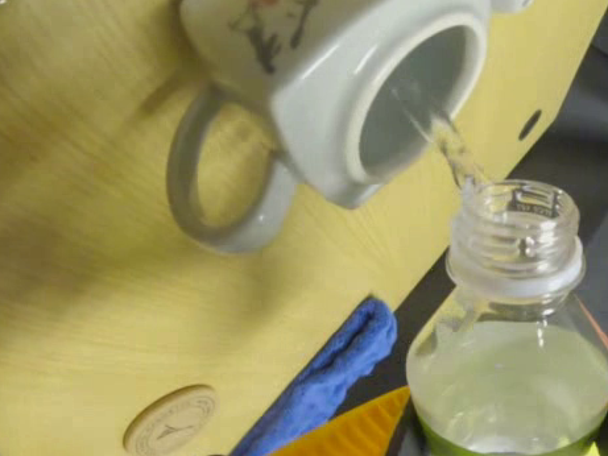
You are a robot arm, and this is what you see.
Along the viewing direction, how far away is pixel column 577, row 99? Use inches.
31.2 in
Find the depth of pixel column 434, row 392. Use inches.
4.2 in
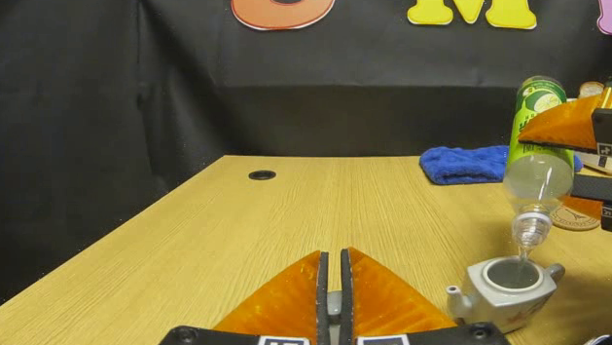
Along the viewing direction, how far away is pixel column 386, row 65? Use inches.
24.1 in
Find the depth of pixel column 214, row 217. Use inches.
16.3 in
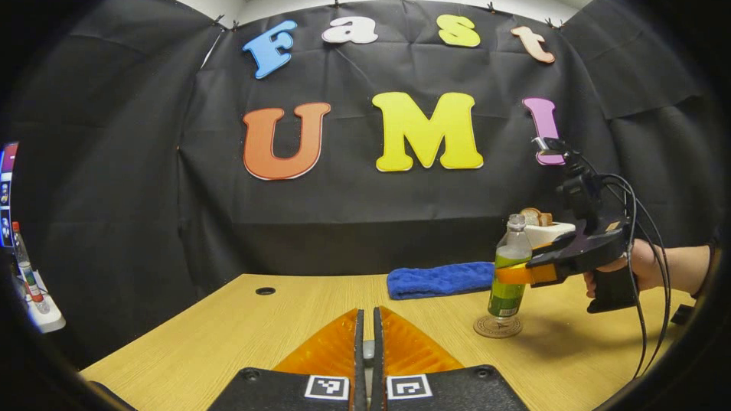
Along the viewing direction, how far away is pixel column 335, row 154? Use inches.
28.0 in
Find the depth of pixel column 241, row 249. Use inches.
27.8 in
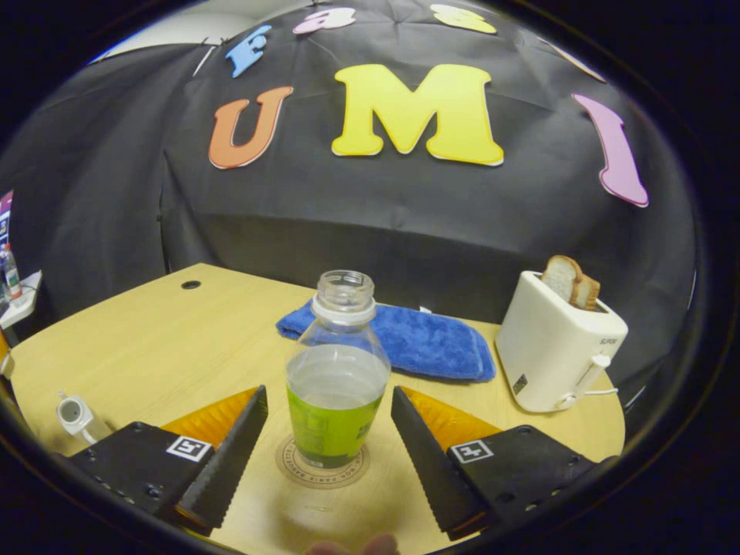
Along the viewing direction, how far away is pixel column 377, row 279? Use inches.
21.9 in
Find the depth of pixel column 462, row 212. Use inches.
17.4 in
